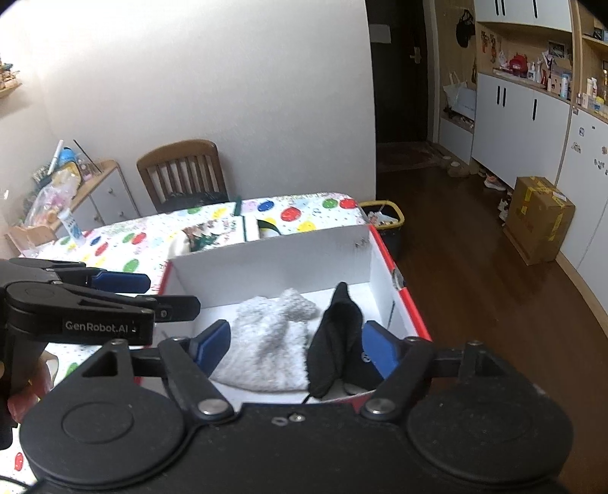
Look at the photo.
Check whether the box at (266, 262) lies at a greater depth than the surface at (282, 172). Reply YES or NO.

NO.

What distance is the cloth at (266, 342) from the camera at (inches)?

12.9

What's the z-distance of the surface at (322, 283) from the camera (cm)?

41.1

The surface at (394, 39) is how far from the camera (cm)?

200.5

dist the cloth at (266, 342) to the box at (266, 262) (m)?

0.108

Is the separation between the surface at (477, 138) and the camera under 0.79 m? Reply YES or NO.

NO.

